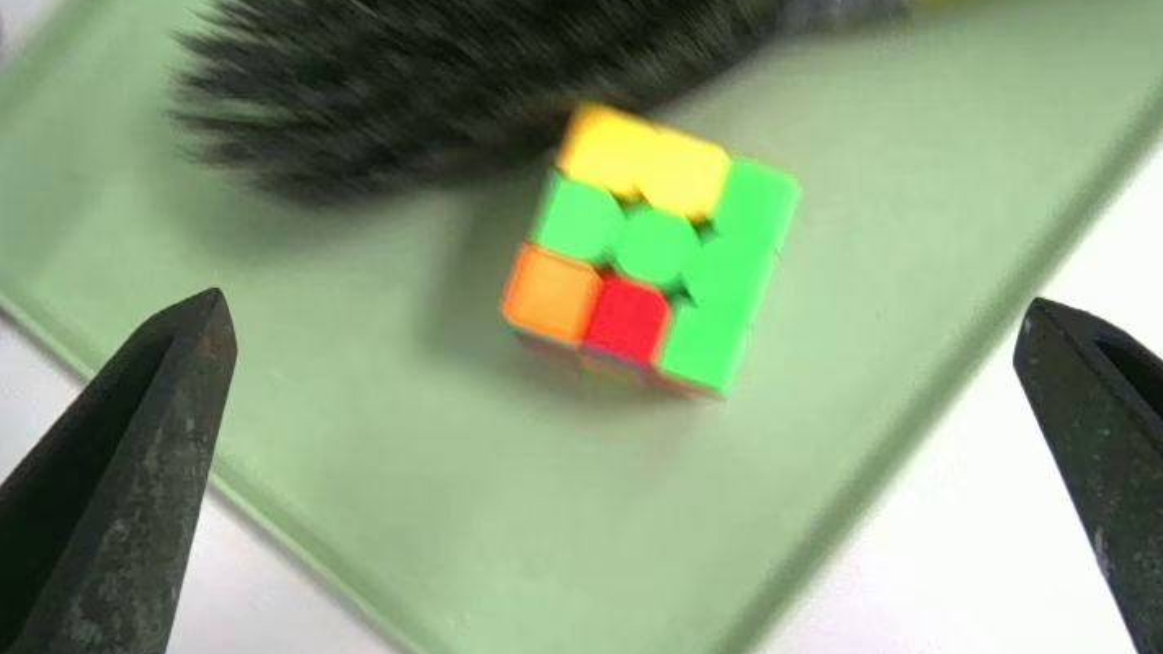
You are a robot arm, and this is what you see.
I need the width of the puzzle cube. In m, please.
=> 0.056 meters or so.
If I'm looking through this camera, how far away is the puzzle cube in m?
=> I'd say 0.248 meters.
